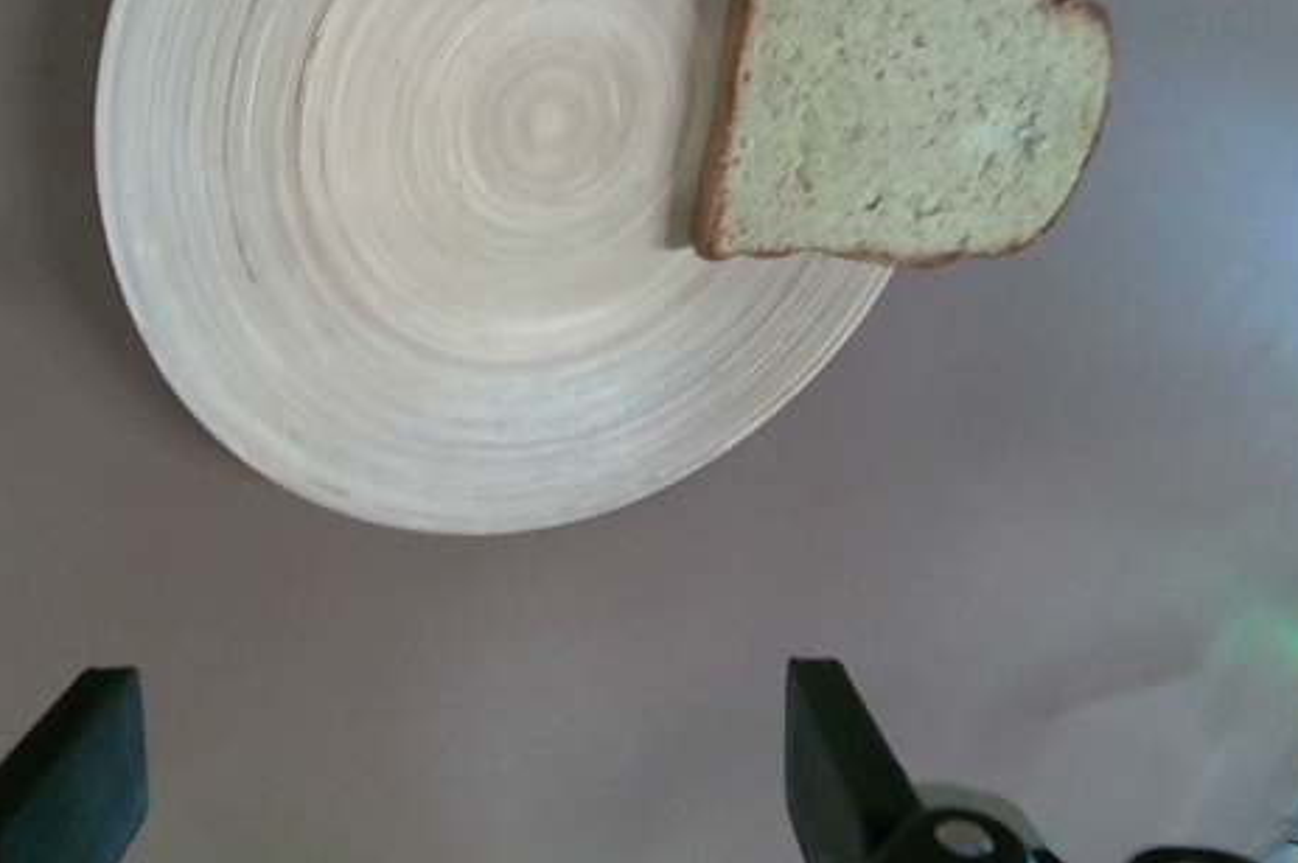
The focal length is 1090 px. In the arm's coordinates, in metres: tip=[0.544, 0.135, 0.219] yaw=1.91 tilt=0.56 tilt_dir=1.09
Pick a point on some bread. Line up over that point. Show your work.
Bread: at (906, 105)
Where the gripper would land: (237, 193)
Error right in the picture ≈ 0.230 m
Error up in the picture ≈ 0.002 m
Picture right, in the arm's axes = (cos(yaw), sin(yaw)) = (cos(1.91), sin(1.91)) = (-0.333, 0.943)
Picture up, in the arm's axes = (-sin(yaw), cos(yaw)) = (-0.943, -0.333)
Move = error right × picture right + error up × picture up = 0.230 × (-0.333, 0.943) + 0.002 × (-0.943, -0.333) = (-0.078, 0.216) m
New position = tip + move = (0.544, 0.135) + (-0.078, 0.216) = (0.466, 0.351) m
Length of the move = √((-0.078)² + 0.216²) = 0.230 m
Lined up already (within 0.02 m)? 0.230 ≥ 0.02, so no
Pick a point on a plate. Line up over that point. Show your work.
Plate: at (413, 29)
Where the gripper would land: (237, 193)
Error right in the picture ≈ 0.063 m
Error up in the picture ≈ 0.039 m
Picture right, in the arm's axes = (cos(yaw), sin(yaw)) = (cos(1.91), sin(1.91)) = (-0.333, 0.943)
Picture up, in the arm's axes = (-sin(yaw), cos(yaw)) = (-0.943, -0.333)
Move = error right × picture right + error up × picture up = 0.063 × (-0.333, 0.943) + 0.039 × (-0.943, -0.333) = (-0.058, 0.046) m
New position = tip + move = (0.544, 0.135) + (-0.058, 0.046) = (0.486, 0.181) m
Length of the move = √((-0.058)² + 0.046²) = 0.074 m
Lined up already (within 0.02 m)? 0.074 ≥ 0.02, so no
